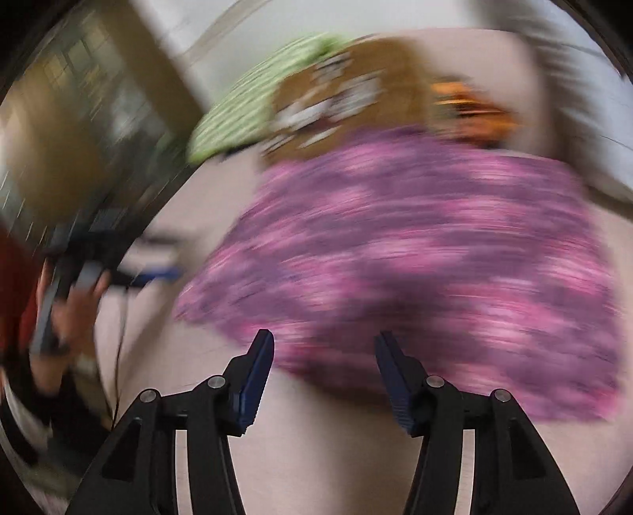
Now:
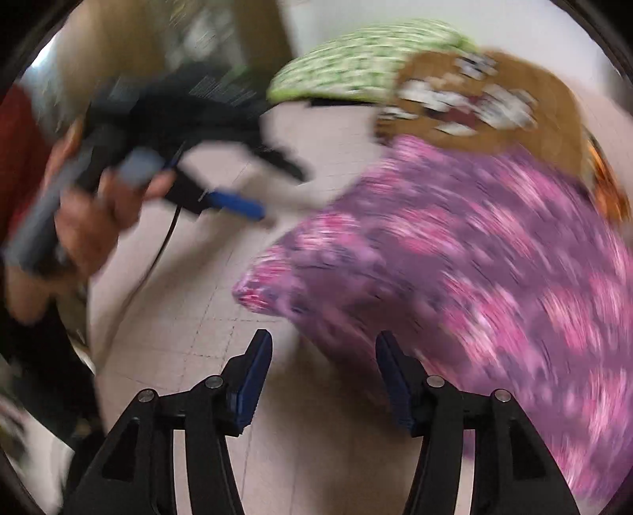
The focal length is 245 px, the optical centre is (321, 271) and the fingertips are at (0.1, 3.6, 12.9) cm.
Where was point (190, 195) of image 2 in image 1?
[126, 281]
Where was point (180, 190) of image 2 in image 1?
[119, 279]
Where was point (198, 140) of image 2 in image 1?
[117, 243]
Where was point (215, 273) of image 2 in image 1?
[170, 327]
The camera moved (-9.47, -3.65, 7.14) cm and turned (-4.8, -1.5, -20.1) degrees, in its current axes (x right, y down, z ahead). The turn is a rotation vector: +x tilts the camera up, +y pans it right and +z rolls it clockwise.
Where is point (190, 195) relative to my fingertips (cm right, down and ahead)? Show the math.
Match in image 1: (126, 281)
Lens distortion: too large to triangulate
Estimated depth ≈ 18.7 cm
Right of the camera ≈ -11.6 cm
Down from the camera ≈ -6.7 cm
From the fingertips = (right, down, depth) - fingertips = (-11.6, -6.7, 18.7) - (0.1, 3.6, 12.9) = (-11.7, -10.3, 5.8) cm
Between the fingers? no
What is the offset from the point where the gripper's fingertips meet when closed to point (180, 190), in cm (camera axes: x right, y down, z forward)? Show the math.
Match in image 1: (119, 279)
Lens distortion: too large to triangulate
Estimated depth ≈ 18.0 cm
Right of the camera ≈ -12.3 cm
Down from the camera ≈ -7.1 cm
From the fingertips = (right, down, depth) - fingertips = (-12.3, -7.1, 18.0) - (0.1, 3.6, 12.9) = (-12.4, -10.7, 5.1) cm
Between the fingers? no
